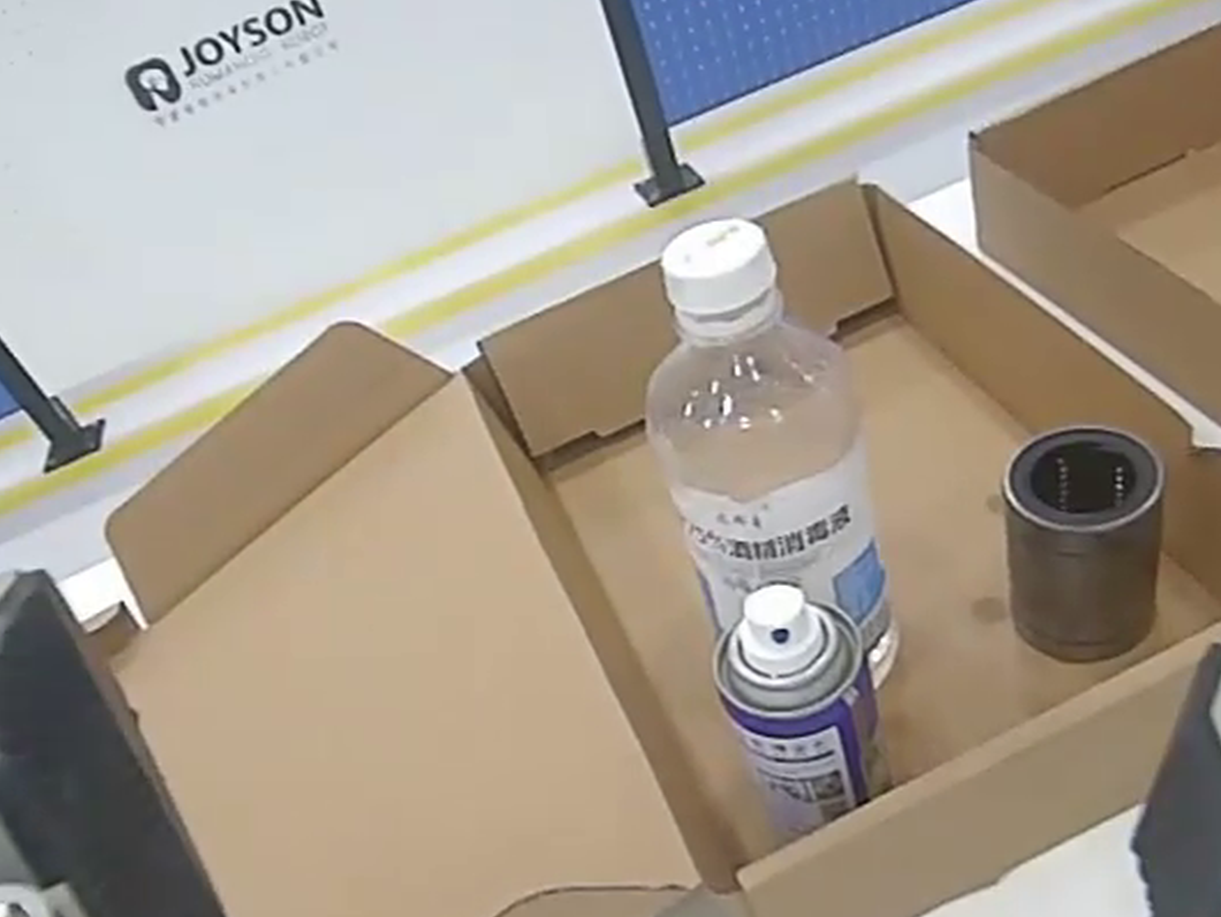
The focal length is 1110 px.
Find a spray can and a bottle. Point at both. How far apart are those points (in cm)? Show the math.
Spray can: at (798, 680), depth ≈ 30.2 cm
Bottle: at (756, 418), depth ≈ 31.8 cm
Difference across the image ≈ 7.5 cm
Depth difference = 31.8 − 30.2 = 1.6 cm
Distance = √(difference across the image² + depth difference²) = √(7.5² + 1.6²) = 7.7 cm
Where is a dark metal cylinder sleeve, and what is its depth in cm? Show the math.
Location: (1083, 494)
Opposite edges: (1085, 427), (1085, 660)
Span in pixels = 660 − 427 = 233 px
Physical span ≈ 8.1 cm
Distance = focal length × physical span ÷ span in pixels = 1110 × 8.1 ÷ 233 = 38.6 cm
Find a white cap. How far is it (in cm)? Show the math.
Location: (715, 275)
Opposite edges: (710, 221), (729, 333)
Span in pixels = √((729 − 710)² + (333 − 221)²) = 114 px
Physical span ≈ 3.2 cm
Distance = focal length × physical span ÷ span in pixels = 1110 × 3.2 ÷ 114 = 31.2 cm
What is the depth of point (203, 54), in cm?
211.9
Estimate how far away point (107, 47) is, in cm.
206.7
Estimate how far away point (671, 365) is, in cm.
32.7
